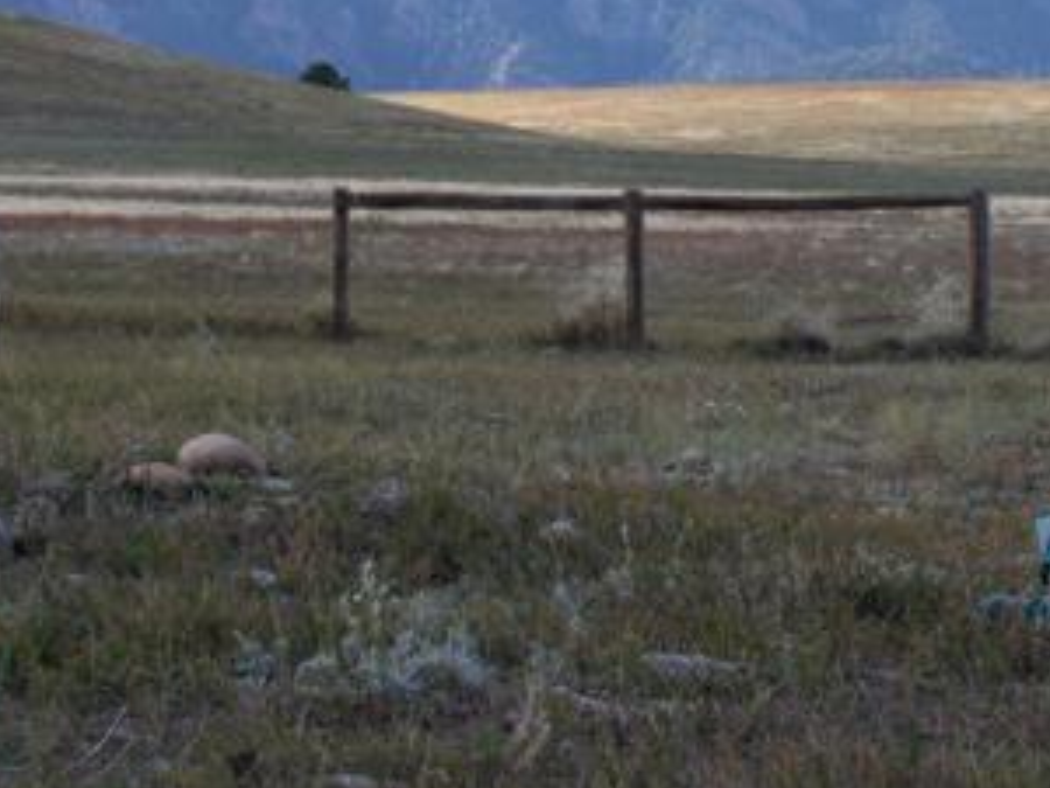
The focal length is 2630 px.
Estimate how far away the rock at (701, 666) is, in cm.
739.5
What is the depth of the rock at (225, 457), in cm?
1049.2
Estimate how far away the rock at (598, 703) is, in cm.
691.4
